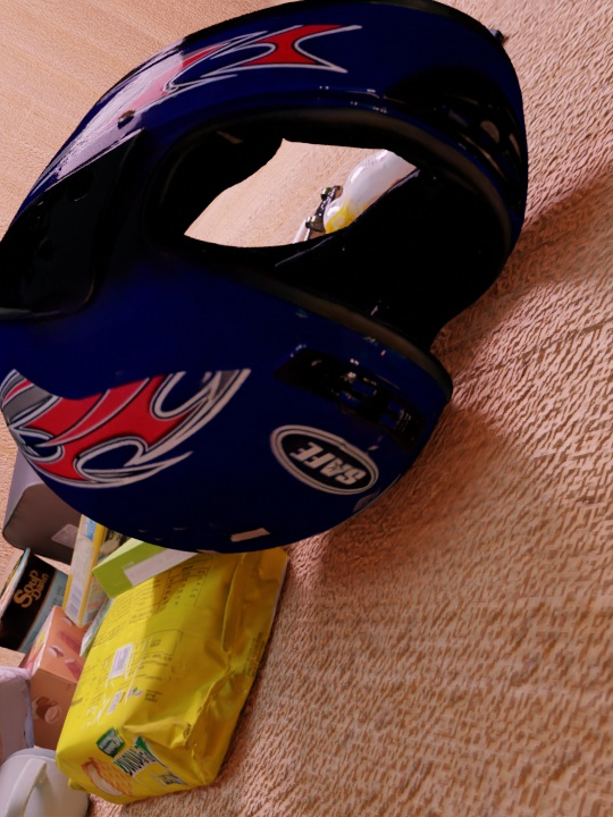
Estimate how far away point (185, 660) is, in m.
0.686
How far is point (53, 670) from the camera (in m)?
0.974
